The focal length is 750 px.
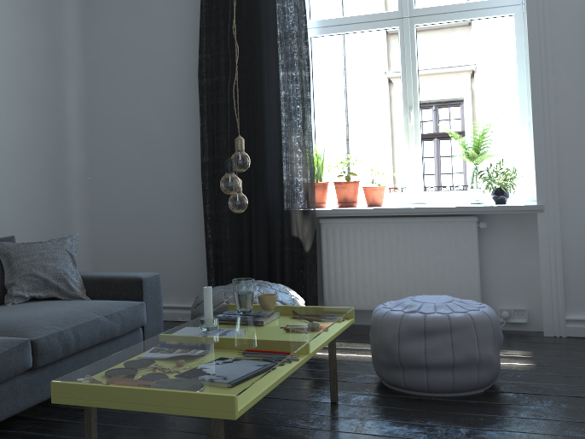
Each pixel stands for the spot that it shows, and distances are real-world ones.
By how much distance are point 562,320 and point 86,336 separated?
2.75 m

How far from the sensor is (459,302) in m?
3.62

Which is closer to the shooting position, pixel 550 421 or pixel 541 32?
pixel 550 421

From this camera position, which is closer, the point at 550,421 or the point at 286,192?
the point at 550,421

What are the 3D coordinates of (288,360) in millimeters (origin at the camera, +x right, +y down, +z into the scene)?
(-16, 481, 2646)

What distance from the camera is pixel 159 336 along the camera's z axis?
972 centimetres

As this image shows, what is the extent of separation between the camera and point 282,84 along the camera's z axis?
4.90 meters

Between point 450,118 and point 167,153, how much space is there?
199 cm

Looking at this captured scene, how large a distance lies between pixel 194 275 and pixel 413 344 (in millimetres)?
2243

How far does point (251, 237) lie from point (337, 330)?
1.95 meters

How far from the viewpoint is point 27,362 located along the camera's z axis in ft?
9.96

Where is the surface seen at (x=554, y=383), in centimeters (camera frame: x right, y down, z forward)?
(119, 74, 362)

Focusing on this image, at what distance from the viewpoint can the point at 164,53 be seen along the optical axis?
17.3 ft

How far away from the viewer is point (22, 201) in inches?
189

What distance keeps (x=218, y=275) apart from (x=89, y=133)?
1.51 m

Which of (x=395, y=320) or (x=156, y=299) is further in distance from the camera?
(x=156, y=299)

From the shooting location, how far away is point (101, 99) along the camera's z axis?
5470mm

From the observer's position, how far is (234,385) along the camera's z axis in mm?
9202

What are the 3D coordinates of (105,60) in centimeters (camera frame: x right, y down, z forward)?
(-139, -118, 544)

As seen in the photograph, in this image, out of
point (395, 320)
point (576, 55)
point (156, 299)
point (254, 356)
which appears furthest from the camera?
point (254, 356)

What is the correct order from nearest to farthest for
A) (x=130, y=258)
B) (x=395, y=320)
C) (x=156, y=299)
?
(x=395, y=320), (x=156, y=299), (x=130, y=258)

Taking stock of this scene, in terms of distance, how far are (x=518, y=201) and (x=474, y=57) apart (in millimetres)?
1001

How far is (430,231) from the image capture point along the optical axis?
190 inches
